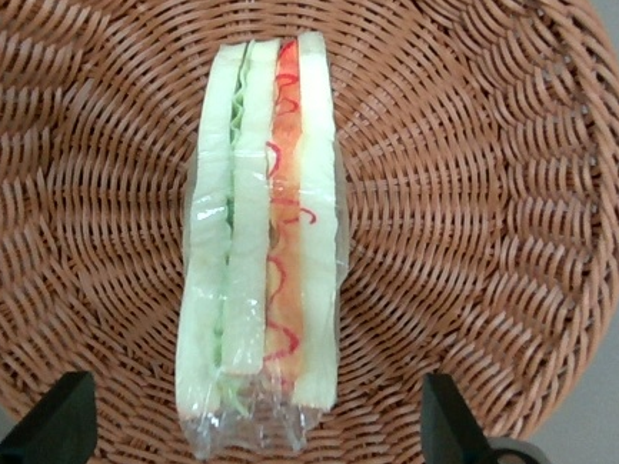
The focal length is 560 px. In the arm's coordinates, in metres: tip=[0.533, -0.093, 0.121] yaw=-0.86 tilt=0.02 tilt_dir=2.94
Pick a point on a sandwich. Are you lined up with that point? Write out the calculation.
Sandwich: pixel (265, 239)
Where the gripper would land: (262, 381)
Gap right in the image ≈ 0.001 m
Gap up in the image ≈ 0.040 m
Image right, in the arm's axes = (cos(yaw), sin(yaw)) = (cos(-0.86), sin(-0.86)) = (0.652, -0.758)
Image up, in the arm's axes = (-sin(yaw), cos(yaw)) = (0.758, 0.652)
Move = gap right × image right + gap up × image up = 0.001 × (0.652, -0.758) + 0.040 × (0.758, 0.652) = (0.031, 0.025) m
Target = tip + move = (0.533, -0.093) + (0.031, 0.025) = (0.564, -0.068) m
Distance to move = √(0.031² + 0.025²) = 0.040 m
Lined up (within 0.02 m)? 0.040 ≥ 0.02, so no
